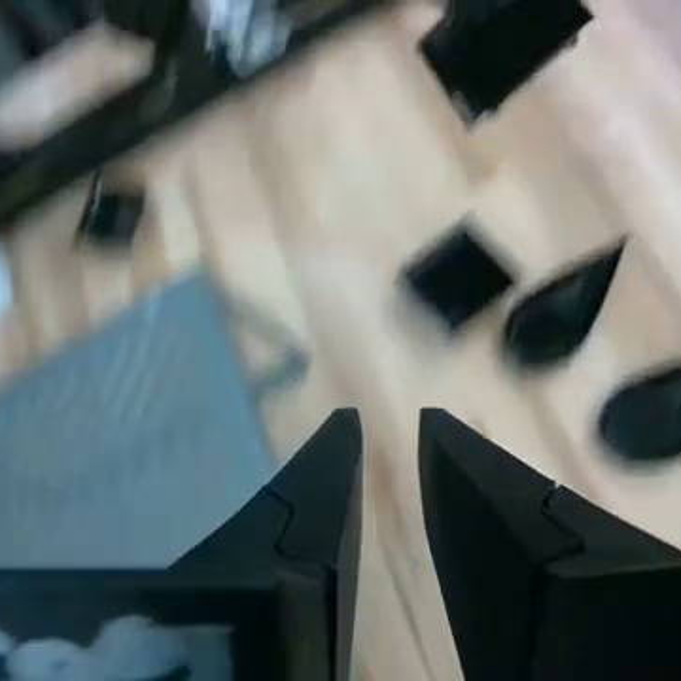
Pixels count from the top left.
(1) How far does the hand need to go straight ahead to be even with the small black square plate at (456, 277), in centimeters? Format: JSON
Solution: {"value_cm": 30.1}
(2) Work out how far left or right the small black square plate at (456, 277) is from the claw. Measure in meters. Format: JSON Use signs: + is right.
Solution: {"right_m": 0.065}
